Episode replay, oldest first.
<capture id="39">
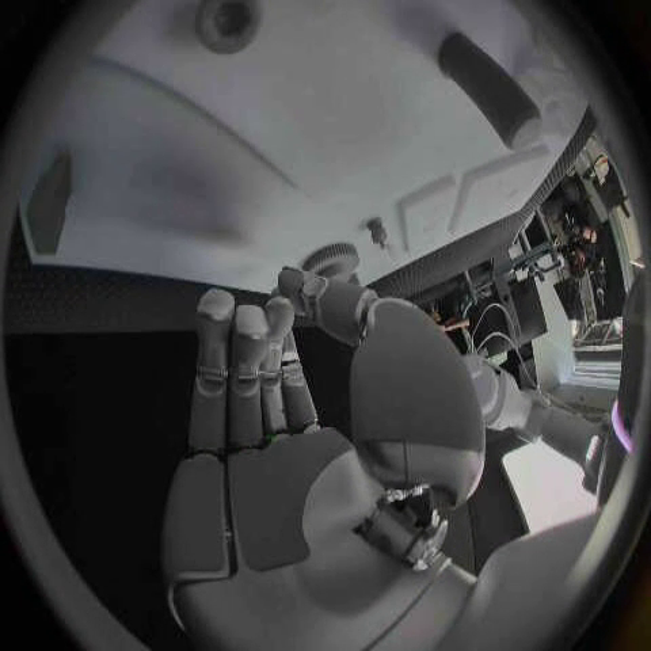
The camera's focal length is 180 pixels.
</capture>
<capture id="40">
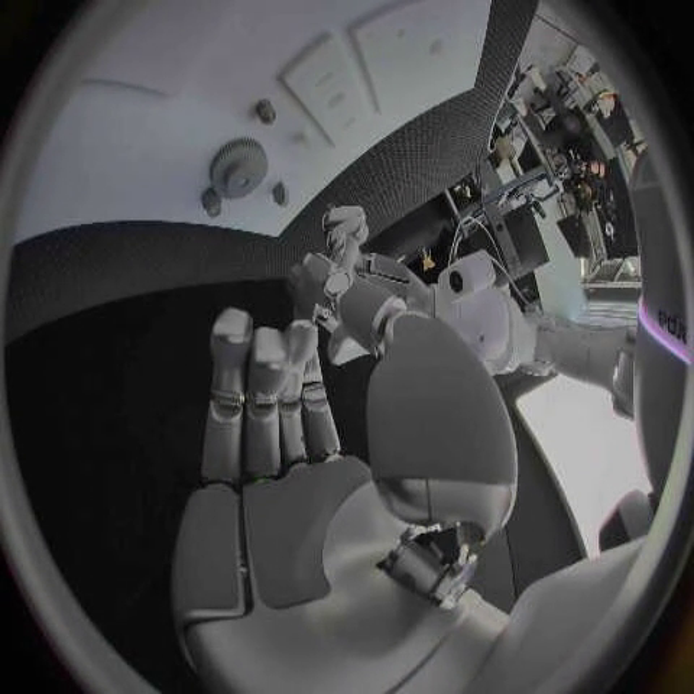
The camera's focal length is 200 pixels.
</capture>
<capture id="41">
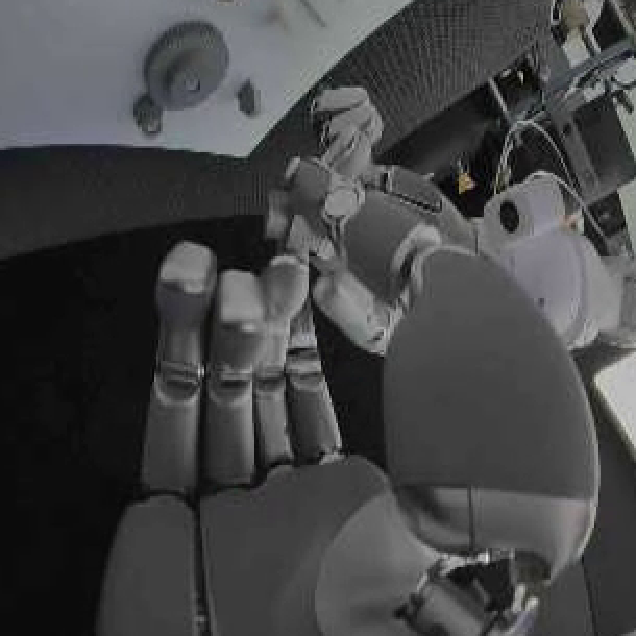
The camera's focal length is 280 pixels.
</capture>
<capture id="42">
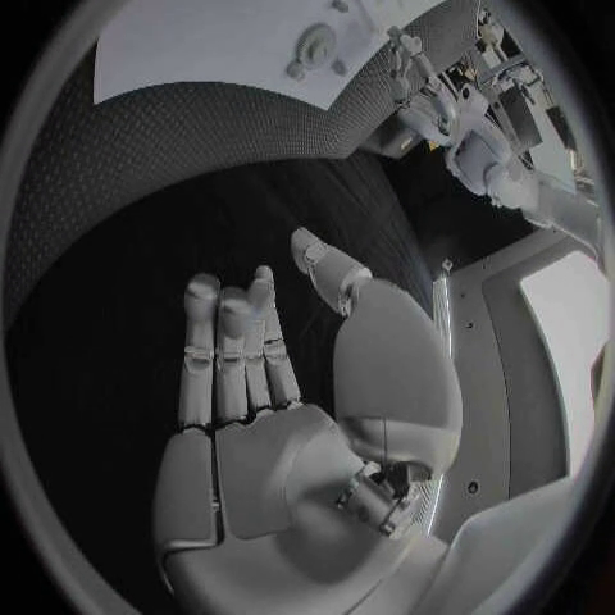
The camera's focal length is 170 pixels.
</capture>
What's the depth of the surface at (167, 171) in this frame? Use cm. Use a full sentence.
The camera sees the surface at (167, 171) at a depth of 16cm.
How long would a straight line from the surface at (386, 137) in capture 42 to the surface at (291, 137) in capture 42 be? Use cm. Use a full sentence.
Taking depth into account, the surface at (386, 137) in capture 42 and the surface at (291, 137) in capture 42 are 126cm apart.
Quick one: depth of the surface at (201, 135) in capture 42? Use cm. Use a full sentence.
Looking through the camera, the surface at (201, 135) in capture 42 is about 16cm away.
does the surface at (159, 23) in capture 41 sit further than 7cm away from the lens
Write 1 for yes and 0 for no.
1
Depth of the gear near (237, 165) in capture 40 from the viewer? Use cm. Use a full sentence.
Relative to the camera, the gear near (237, 165) in capture 40 sits at a depth of 14cm.
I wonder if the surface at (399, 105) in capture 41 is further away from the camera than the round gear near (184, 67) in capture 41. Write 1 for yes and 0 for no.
1
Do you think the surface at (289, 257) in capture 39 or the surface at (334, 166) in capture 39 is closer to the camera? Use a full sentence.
Between the surface at (334, 166) in capture 39 and the surface at (289, 257) in capture 39, the nearer to the camera turns out to be the surface at (334, 166) in capture 39.
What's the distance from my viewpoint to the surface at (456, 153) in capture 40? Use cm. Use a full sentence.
Seen from the camera, the surface at (456, 153) in capture 40 lies at a depth of 32cm.
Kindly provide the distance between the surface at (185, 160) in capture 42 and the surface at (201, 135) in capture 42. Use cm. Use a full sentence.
The 3D distance between the surface at (185, 160) in capture 42 and the surface at (201, 135) in capture 42 comes to 4cm.
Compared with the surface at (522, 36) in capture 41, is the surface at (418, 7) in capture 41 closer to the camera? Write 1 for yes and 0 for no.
1
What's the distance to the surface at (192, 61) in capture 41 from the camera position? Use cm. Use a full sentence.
Seen from the camera, the surface at (192, 61) in capture 41 lies at a depth of 14cm.
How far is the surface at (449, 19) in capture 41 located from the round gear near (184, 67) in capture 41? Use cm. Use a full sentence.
distance from the surface at (449, 19) in capture 41 to the round gear near (184, 67) in capture 41 is roughly 30cm
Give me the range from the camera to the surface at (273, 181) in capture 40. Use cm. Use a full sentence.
Relative to the camera, the surface at (273, 181) in capture 40 sits at a depth of 20cm.
